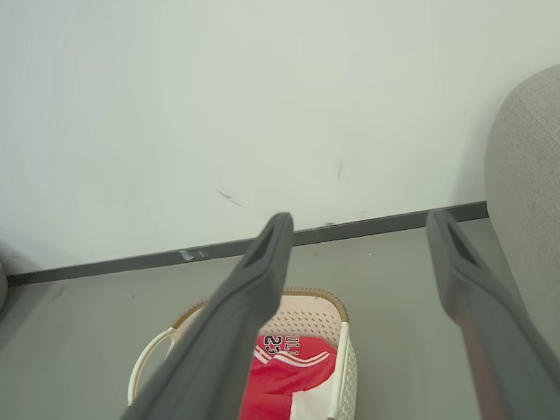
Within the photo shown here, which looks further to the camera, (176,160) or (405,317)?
(176,160)

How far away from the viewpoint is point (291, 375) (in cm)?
52.3

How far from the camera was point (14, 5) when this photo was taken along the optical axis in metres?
0.567

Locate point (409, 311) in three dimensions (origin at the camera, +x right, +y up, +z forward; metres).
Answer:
(0.225, -0.178, 0.571)

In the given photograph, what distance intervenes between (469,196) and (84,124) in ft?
2.441

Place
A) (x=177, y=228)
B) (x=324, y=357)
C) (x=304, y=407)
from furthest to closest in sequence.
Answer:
(x=177, y=228) > (x=324, y=357) > (x=304, y=407)

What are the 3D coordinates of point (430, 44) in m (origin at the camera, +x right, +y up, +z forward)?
(0.213, 0.238, 0.457)

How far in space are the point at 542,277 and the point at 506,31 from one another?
340 millimetres

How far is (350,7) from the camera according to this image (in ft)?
1.489

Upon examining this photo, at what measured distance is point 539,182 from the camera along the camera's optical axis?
29.9cm

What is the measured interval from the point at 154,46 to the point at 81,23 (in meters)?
0.112

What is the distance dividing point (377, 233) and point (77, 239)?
0.752 metres

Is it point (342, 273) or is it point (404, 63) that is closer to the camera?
point (404, 63)

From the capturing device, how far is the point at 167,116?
0.644 m

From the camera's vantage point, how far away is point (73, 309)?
958 mm

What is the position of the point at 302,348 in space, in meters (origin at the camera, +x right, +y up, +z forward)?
(0.036, -0.221, 0.547)

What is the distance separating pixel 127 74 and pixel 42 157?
1.035ft

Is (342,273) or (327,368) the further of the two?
(342,273)

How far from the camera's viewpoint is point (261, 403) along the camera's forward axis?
0.460 metres

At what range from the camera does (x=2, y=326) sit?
102.4 centimetres

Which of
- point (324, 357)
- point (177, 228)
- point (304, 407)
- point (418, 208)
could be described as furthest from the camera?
point (177, 228)

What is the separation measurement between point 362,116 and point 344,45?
11.6 cm

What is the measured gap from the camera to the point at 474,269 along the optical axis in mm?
75
